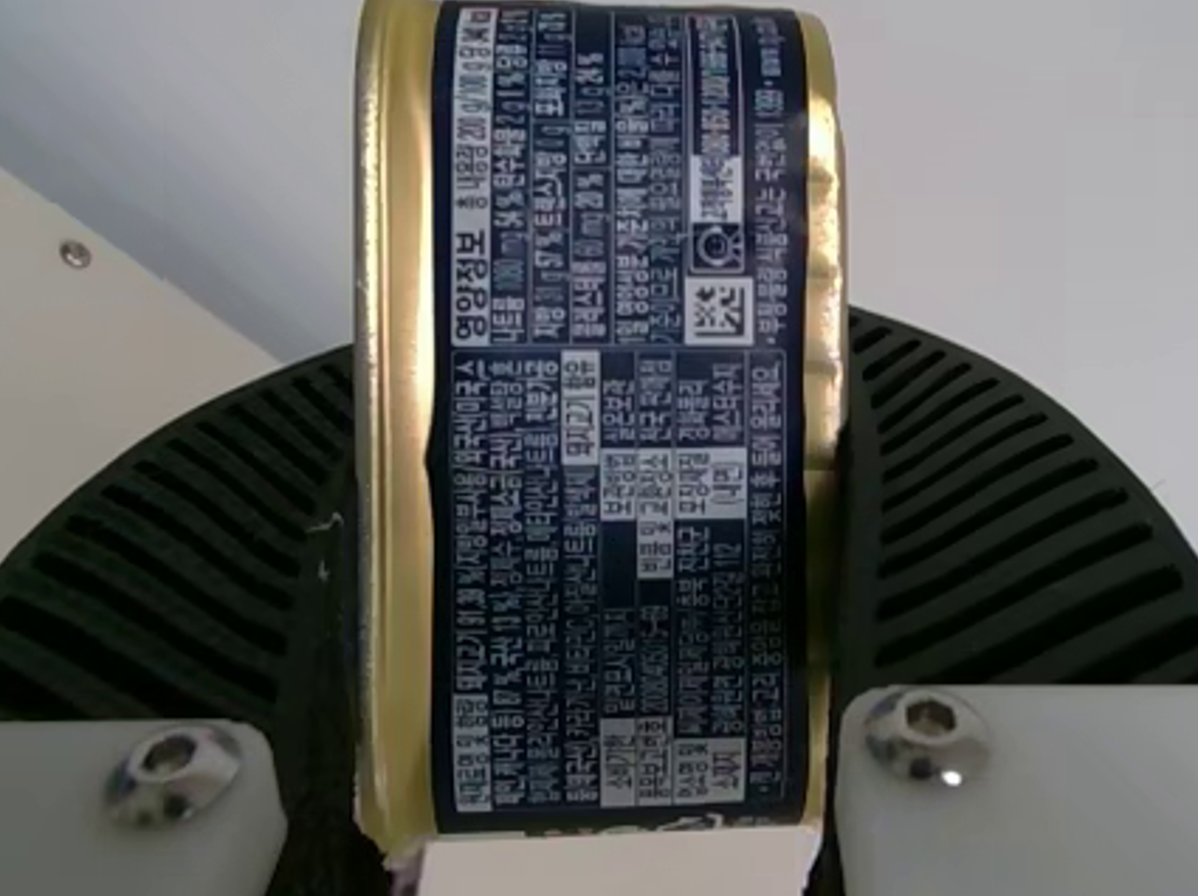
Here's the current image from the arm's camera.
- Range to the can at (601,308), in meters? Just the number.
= 0.105
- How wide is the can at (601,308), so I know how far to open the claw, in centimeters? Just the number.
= 4.6
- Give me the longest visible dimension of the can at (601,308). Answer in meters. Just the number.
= 0.080
